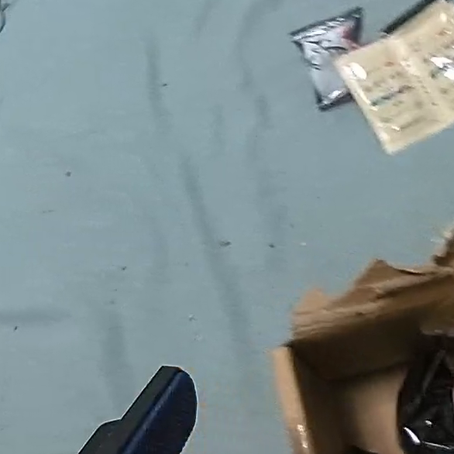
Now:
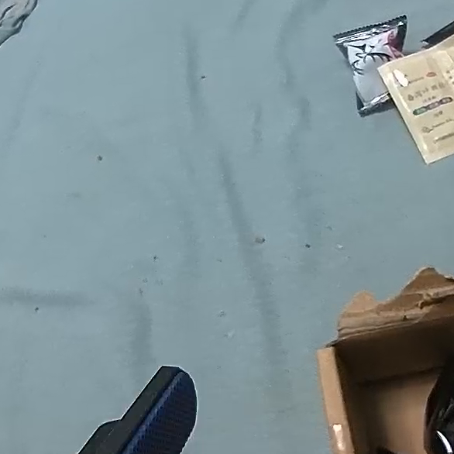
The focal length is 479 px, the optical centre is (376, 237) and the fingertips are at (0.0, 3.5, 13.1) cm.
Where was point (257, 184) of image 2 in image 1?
[220, 187]
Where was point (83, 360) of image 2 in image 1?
[62, 373]
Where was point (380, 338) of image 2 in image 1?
[336, 335]
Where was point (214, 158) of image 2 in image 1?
[178, 164]
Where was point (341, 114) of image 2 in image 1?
[300, 111]
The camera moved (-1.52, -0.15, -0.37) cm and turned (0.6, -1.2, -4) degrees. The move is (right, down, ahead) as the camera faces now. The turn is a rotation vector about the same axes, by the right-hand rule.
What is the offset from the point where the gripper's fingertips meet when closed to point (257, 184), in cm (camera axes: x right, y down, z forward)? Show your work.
In image 1: (220, 187)
Lens distortion: too large to triangulate
Estimated depth ≈ 30.1 cm
Right of the camera ≈ -7.7 cm
Down from the camera ≈ -3.4 cm
From the fingertips = (right, down, depth) − fingertips = (-7.7, -3.4, 30.1) − (0.0, 3.5, 13.1) = (-7.7, -6.9, 17.0) cm
Between the fingers? no
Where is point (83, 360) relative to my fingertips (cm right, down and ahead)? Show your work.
In image 1: (62, 373)
Lens distortion: too large to triangulate
Estimated depth ≈ 25.1 cm
Right of the camera ≈ -18.2 cm
Down from the camera ≈ 7.7 cm
From the fingertips = (right, down, depth) − fingertips = (-18.2, 7.7, 25.1) − (0.0, 3.5, 13.1) = (-18.2, 4.2, 12.0) cm
Between the fingers? no
